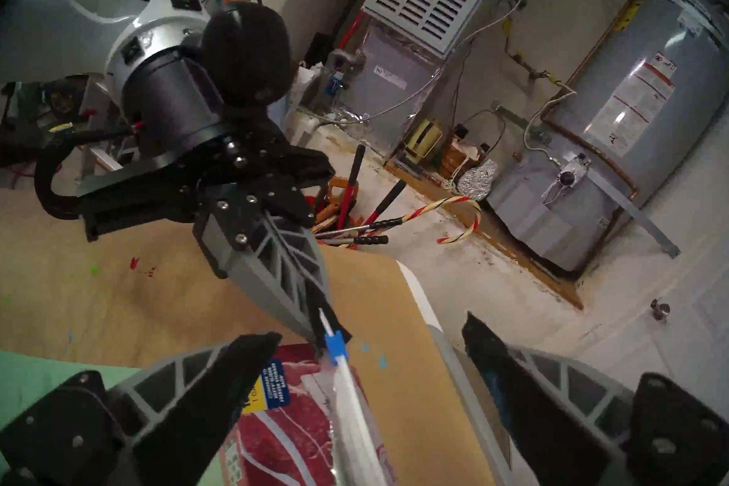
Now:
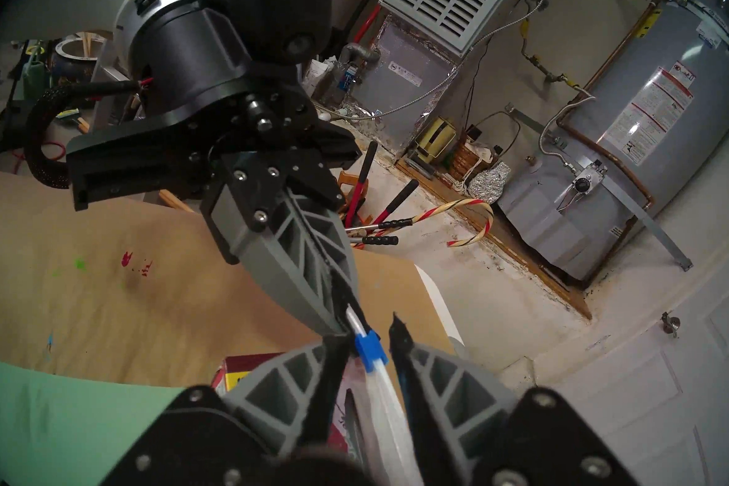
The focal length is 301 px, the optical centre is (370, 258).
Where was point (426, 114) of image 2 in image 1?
[412, 116]
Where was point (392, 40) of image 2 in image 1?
[376, 45]
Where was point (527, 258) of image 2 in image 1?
[517, 252]
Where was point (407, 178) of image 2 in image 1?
[396, 178]
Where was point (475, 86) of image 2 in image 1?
[460, 86]
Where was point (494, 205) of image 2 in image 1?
[482, 201]
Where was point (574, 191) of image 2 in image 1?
[559, 184]
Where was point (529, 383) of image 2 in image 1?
hidden
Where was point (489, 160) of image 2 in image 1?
[476, 158]
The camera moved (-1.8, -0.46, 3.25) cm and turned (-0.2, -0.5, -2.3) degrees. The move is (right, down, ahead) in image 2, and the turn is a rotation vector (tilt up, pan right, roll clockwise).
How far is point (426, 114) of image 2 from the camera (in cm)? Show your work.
In image 1: (412, 116)
Lens distortion: small
With the camera's turn undone = (412, 116) rotated by (0.2, 0.5, 2.3) degrees = (420, 116)
Parallax in x = 420 - 426 = -6 px, too small to triangulate
Depth by eye ≈ 123.8 cm
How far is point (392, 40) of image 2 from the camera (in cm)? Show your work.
In image 1: (376, 45)
Lens distortion: too large to triangulate
Depth by eye ≈ 112.1 cm
